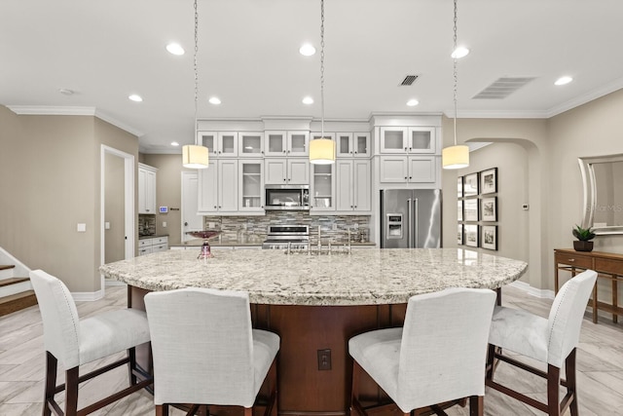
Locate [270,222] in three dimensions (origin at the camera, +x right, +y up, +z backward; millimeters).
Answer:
(-698, -246, -5207)

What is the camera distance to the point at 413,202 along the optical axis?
4484 mm

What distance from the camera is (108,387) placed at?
2250mm

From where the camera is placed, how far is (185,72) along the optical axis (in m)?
3.25

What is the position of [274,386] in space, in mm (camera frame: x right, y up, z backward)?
(-191, -908, -1574)

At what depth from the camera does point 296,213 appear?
5.21 meters

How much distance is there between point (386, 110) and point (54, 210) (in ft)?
16.2

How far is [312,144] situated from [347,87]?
152 cm

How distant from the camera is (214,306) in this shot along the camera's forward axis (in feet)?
3.66

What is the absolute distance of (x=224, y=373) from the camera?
1.18 metres

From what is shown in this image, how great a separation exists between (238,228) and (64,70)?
3024mm

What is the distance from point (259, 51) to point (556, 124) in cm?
432

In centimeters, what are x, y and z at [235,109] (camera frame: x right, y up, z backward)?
(-110, 141, -443)

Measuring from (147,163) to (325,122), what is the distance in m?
4.49

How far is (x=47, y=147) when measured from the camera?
4.37 metres

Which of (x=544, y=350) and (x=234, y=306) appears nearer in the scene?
(x=234, y=306)

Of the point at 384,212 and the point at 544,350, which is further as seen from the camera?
the point at 384,212

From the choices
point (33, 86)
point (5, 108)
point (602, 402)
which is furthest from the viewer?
point (5, 108)

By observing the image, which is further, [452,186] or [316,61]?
[452,186]

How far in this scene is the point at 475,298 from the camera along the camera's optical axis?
3.74ft

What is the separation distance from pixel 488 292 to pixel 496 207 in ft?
17.3

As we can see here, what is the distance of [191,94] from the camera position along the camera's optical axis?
3.87 meters

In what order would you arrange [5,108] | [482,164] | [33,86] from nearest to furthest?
[33,86] → [5,108] → [482,164]
